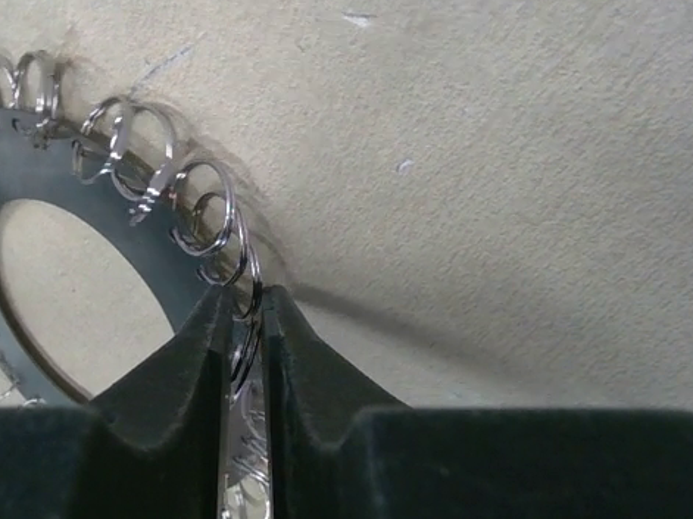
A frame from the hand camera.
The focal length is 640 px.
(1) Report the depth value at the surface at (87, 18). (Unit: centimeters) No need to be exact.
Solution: 14 cm.
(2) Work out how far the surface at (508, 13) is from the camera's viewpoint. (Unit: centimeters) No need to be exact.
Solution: 11 cm.
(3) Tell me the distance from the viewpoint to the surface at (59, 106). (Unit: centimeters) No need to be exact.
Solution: 16 cm.
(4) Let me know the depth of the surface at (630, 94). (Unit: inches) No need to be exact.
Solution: 4 in.
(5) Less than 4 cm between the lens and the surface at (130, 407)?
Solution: Nope.
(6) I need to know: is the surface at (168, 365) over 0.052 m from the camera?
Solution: Yep.
